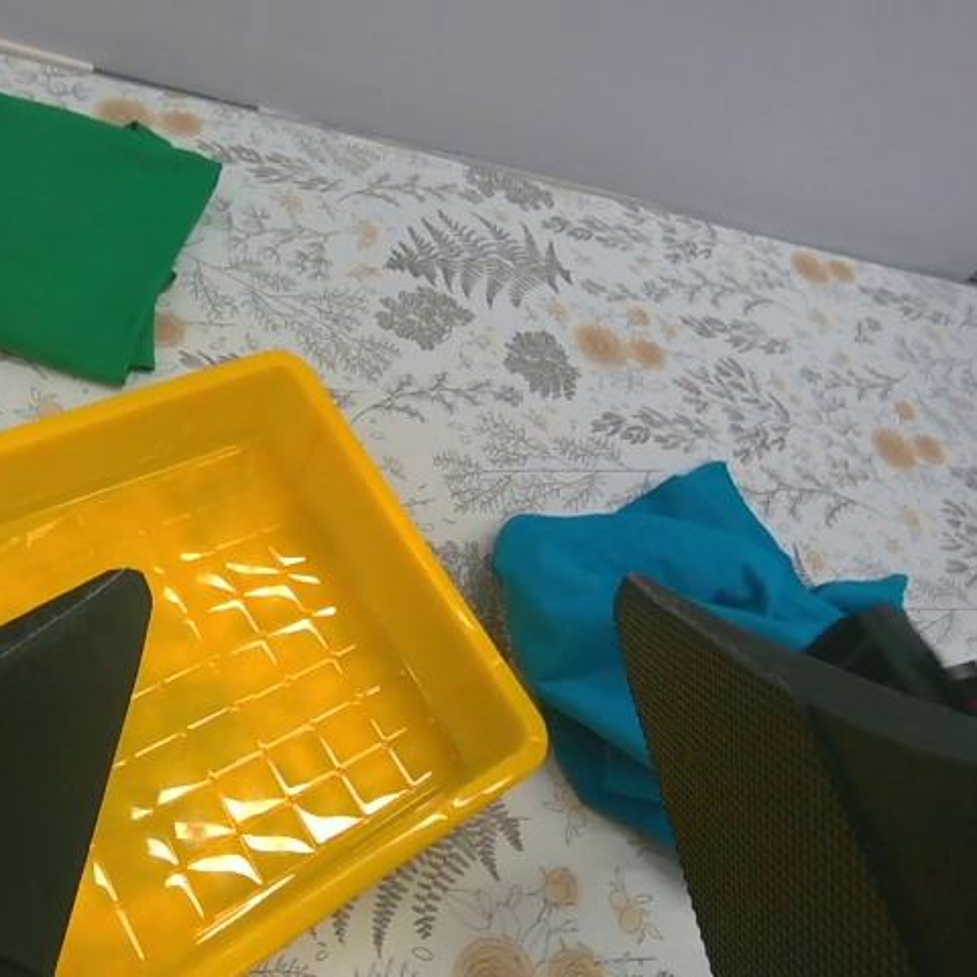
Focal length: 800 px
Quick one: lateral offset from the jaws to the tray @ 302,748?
Left 3.8 cm.
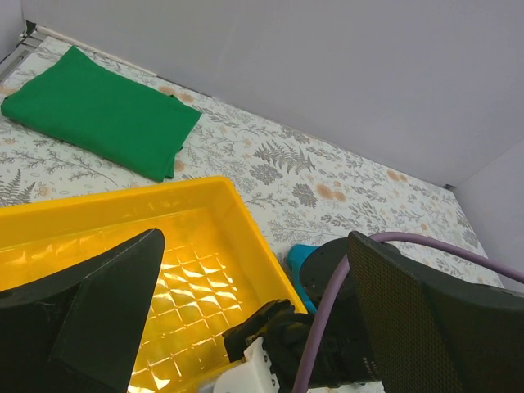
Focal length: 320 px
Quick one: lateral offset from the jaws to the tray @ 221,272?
Left 4.8 cm.
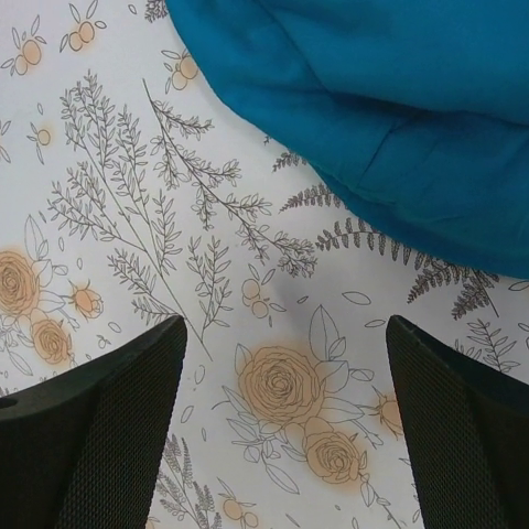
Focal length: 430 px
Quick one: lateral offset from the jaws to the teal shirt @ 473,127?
Right 6.2 cm.
